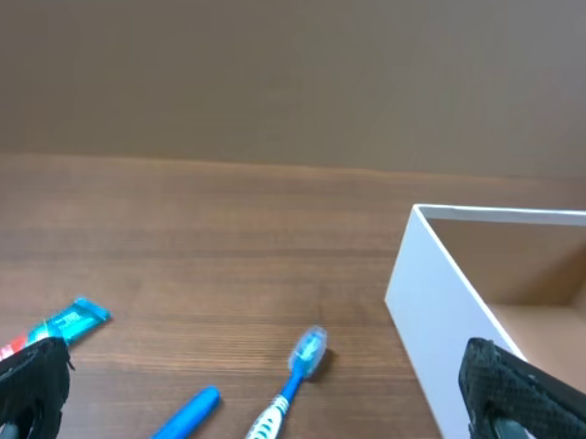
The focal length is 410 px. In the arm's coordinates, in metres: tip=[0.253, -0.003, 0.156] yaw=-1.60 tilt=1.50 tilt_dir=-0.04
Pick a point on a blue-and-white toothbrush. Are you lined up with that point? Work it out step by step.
Blue-and-white toothbrush: pixel (309, 349)
Going straight down, the gripper lands: below the image
Error right in the image ≈ 0.045 m
Error up in the image ≈ 0.140 m
Image right, in the arm's axes = (cos(yaw), sin(yaw)) = (cos(-1.60), sin(-1.60)) = (-0.029, -1.000)
Image up, in the arm's axes = (-sin(yaw), cos(yaw)) = (1.000, -0.029)
Move = error right × image right + error up × image up = 0.045 × (-0.029, -1.000) + 0.140 × (1.000, -0.029) = (0.139, -0.049) m
Goal = tip + move = (0.253, -0.003) + (0.139, -0.049) = (0.392, -0.052) m
Length of the move = √(0.139² + (-0.049)²) = 0.147 m
Lined up (within 0.02 m)? 0.147 ≥ 0.02, so no
